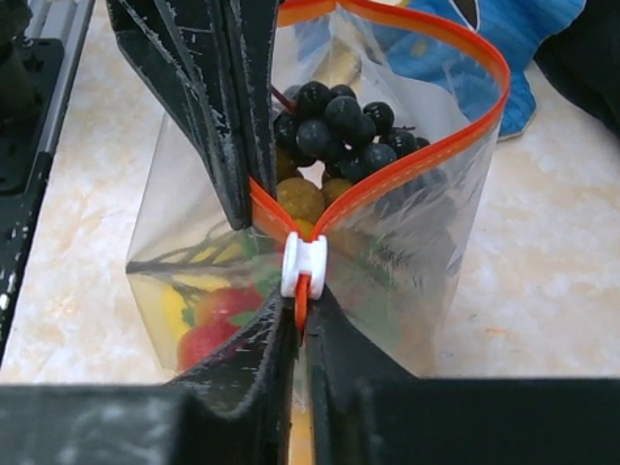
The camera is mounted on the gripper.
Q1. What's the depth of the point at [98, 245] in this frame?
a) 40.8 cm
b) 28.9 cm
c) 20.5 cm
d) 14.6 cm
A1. a) 40.8 cm

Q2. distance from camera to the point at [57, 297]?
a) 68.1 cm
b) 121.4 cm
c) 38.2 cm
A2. c) 38.2 cm

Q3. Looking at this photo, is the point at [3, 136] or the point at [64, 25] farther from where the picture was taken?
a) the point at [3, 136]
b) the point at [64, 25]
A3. b) the point at [64, 25]

